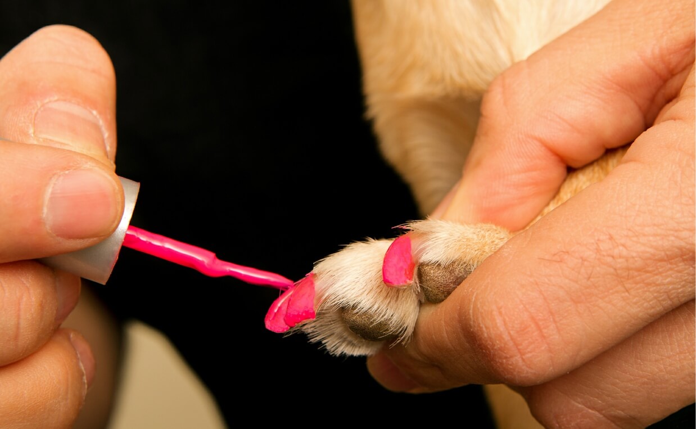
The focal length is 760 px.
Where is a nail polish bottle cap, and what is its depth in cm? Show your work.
Pixel: (102, 250)
Opposite edges: (76, 274), (138, 183)
Size in pixels = √((138 - 76)² + (274 - 183)²) = 110 px
Real size ≈ 1.6 cm
Depth = focal length × real size / size in pixels = 760 × 1.6 / 110 = 11.1 cm
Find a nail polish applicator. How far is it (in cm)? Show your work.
Pixel: (154, 247)
Opposite edges: (39, 259), (294, 282)
Size in pixels = √((294 - 39)² + (282 - 259)²) = 256 px
Real size ≈ 3.8 cm
Depth = focal length × real size / size in pixels = 760 × 3.8 / 256 = 11.3 cm
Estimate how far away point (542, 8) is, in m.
0.147
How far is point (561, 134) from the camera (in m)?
0.126
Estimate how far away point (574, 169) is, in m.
0.134
